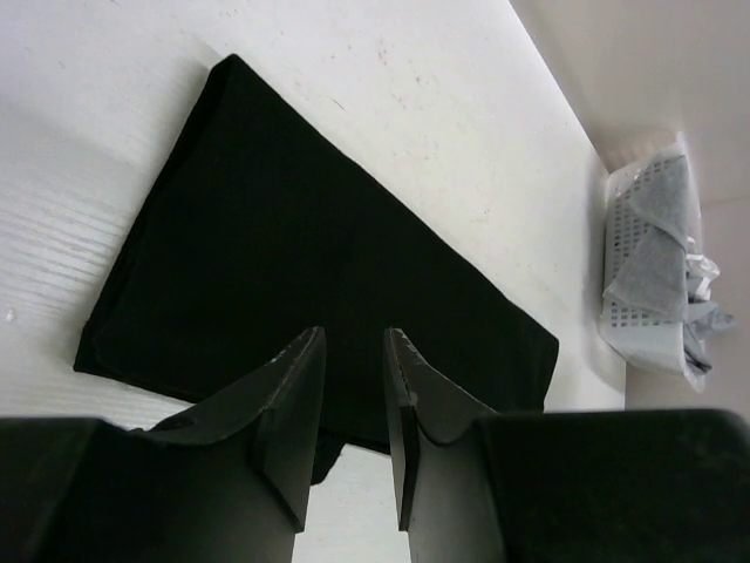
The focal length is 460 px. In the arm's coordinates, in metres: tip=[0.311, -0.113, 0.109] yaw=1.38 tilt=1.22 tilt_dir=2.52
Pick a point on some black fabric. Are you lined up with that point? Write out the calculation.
Black fabric: pixel (264, 237)
Going straight down, the gripper lands at: (205, 343)
Gap right in the picture: about 0.029 m
Gap up in the picture: about 0.055 m
Picture right, in the arm's axes = (cos(yaw), sin(yaw)) = (cos(1.38), sin(1.38)) = (0.190, 0.982)
Picture up, in the arm's axes = (-sin(yaw), cos(yaw)) = (-0.982, 0.190)
Move = gap right * picture right + gap up * picture up = 0.029 * (0.190, 0.982) + 0.055 * (-0.982, 0.190) = (-0.049, 0.039) m
Goal = tip + move = (0.311, -0.113) + (-0.049, 0.039) = (0.262, -0.074) m
Distance to move = sqrt((-0.049)^2 + 0.039^2) = 0.063 m
Lined up (within 0.02 m)? 0.063 >= 0.02, so no
